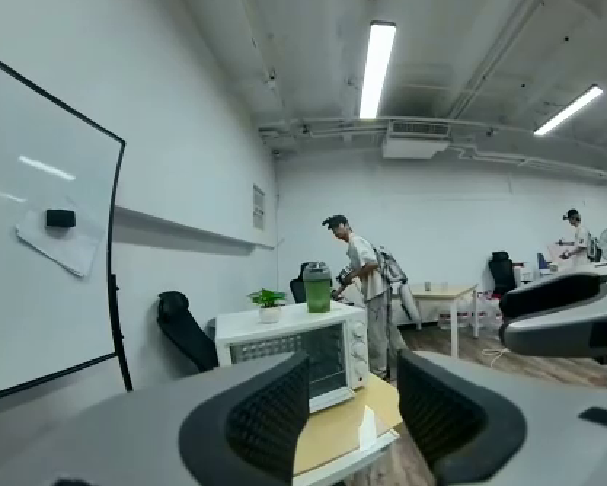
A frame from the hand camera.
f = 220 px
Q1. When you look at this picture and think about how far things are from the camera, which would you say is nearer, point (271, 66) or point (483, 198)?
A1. point (271, 66)

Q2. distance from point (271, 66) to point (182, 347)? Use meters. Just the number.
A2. 2.50

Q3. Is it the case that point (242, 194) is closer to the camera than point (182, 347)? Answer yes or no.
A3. no

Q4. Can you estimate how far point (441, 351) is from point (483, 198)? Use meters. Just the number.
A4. 2.89

